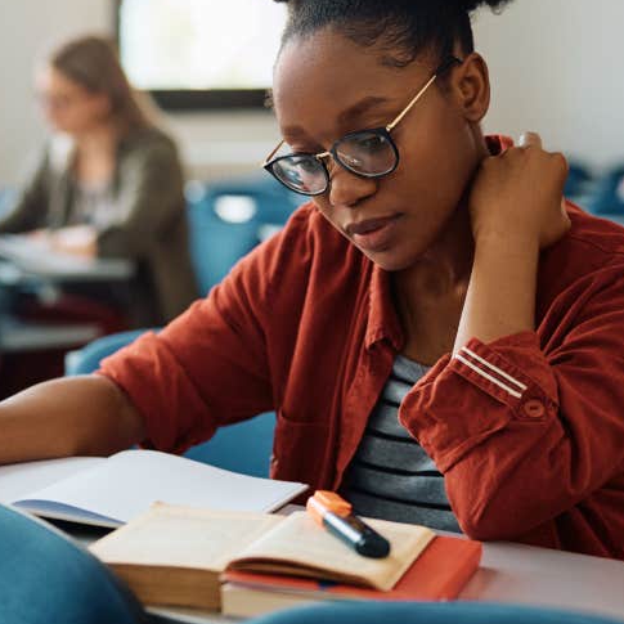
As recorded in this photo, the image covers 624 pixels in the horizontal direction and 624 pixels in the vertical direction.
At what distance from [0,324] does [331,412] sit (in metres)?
2.32

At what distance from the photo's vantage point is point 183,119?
25.2 ft

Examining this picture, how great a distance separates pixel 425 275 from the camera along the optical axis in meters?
1.55

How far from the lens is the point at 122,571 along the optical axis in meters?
1.11

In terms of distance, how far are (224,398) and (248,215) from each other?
3540mm

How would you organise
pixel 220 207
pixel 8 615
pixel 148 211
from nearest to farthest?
pixel 8 615, pixel 148 211, pixel 220 207

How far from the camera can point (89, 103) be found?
4207mm

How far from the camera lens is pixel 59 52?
4.24 metres

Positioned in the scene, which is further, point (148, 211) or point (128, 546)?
point (148, 211)

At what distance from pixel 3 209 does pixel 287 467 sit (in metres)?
4.33

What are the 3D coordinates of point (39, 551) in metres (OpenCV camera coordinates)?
(-0.20, 0.18, 1.01)

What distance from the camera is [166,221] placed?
13.6 ft

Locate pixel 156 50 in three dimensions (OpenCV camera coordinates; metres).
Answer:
(-0.85, -1.43, 7.50)

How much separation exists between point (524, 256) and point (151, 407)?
0.51 meters

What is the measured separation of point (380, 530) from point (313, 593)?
0.15 m

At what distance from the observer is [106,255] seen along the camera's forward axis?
13.0ft

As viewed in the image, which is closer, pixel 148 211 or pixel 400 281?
pixel 400 281

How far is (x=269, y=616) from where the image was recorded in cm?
86

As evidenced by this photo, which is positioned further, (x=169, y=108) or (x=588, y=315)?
(x=169, y=108)

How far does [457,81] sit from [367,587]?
0.58m

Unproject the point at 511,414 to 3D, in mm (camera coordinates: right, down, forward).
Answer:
(185, 96, 1275)

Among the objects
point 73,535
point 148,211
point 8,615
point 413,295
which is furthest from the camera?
point 148,211

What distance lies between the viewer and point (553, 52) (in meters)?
8.98
